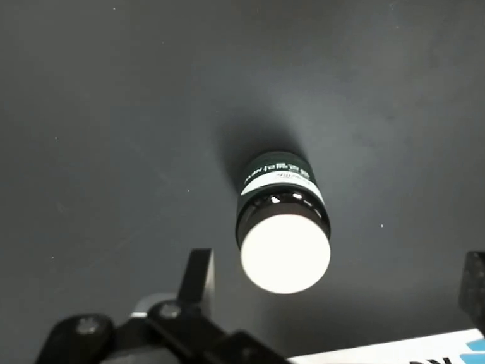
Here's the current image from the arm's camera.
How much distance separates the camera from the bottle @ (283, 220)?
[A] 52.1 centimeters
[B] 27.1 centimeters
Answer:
B
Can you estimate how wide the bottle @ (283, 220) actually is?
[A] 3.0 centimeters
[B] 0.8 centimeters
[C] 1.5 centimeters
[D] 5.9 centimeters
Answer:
D
